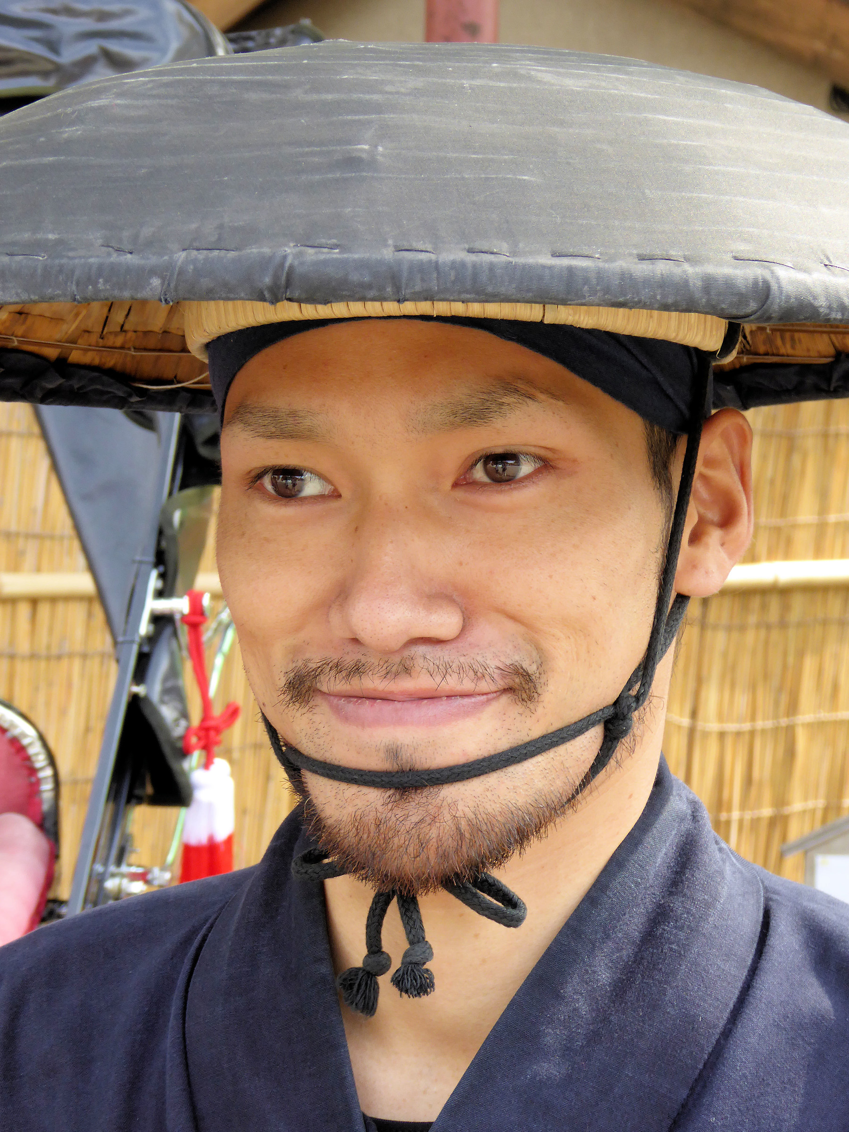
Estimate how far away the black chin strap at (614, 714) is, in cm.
94.5
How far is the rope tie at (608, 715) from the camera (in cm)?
94.5
